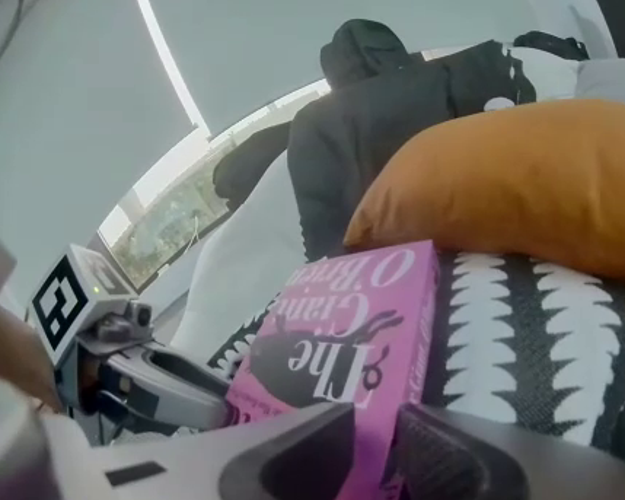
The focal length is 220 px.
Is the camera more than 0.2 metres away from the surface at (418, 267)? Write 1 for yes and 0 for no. 0
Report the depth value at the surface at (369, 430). 0.09 metres
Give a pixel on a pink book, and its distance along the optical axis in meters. (340, 340), 0.13 metres
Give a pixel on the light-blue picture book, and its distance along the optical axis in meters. Light-blue picture book not found
